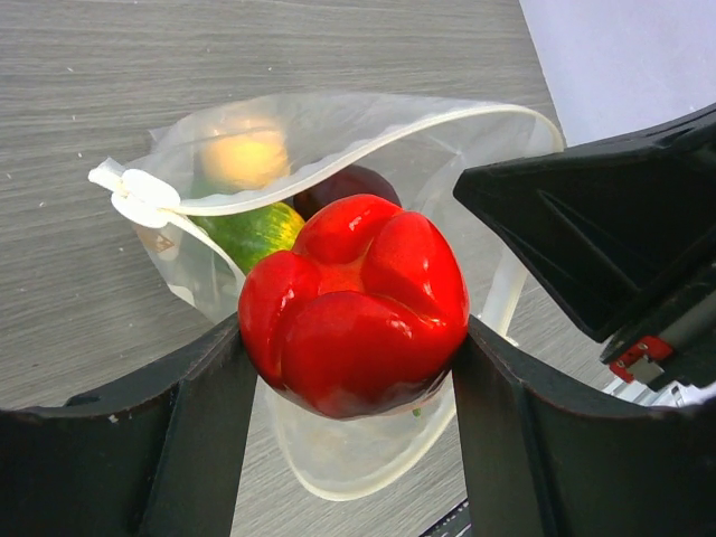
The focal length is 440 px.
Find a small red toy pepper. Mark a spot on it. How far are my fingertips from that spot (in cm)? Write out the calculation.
Where the fingertips would meet: pixel (352, 320), depth ≈ 14.9 cm
Small red toy pepper: pixel (354, 316), depth ≈ 10.6 cm
Ahead = object depth - fingertip depth = 10.6 - 14.9 = -4.3 cm
Right of the fingertips ≈ 0.1 cm
Down from the fingertips ≈ -0.6 cm
Distance = √(ahead² + right² + down²) = √((-4.3)² + 0.1² + (-0.6)²) = 4.3 cm
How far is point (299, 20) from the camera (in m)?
0.415
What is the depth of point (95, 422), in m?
0.055
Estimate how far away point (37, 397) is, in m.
0.264
